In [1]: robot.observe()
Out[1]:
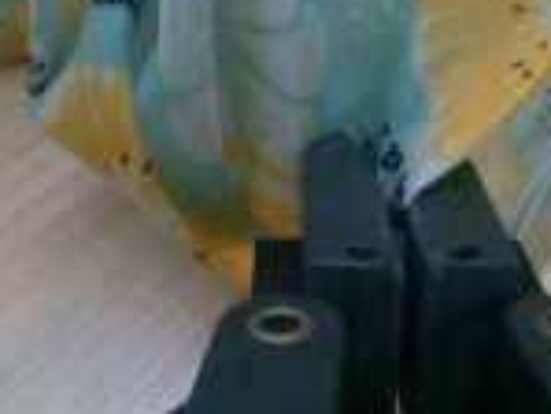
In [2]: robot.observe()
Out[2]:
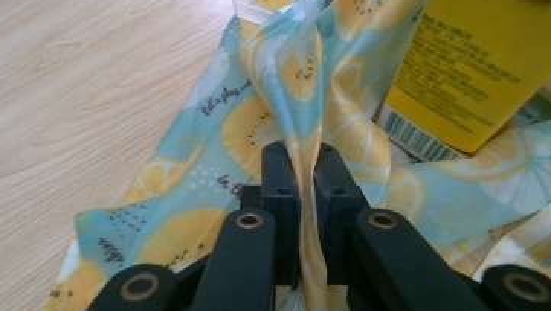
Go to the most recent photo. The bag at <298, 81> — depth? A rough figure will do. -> Somewhere near 113 mm.
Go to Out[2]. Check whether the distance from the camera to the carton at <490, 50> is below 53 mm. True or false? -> false
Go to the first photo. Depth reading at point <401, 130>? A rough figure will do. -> Somewhere near 94 mm.
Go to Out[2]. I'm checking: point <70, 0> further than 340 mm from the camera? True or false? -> false
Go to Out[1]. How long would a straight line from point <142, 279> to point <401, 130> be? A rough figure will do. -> Around 56 mm.
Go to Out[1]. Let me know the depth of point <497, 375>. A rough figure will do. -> Roughly 76 mm from the viewpoint.
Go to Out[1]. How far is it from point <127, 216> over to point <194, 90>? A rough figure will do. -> My estimate is 48 mm.
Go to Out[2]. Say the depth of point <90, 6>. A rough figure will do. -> About 221 mm.
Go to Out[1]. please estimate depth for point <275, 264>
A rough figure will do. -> That's 89 mm.
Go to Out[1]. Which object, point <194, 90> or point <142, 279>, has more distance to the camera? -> It's point <142, 279>.
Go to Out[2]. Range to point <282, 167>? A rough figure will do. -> I'd estimate 92 mm.
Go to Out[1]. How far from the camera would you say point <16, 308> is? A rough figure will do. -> Looks like 130 mm.
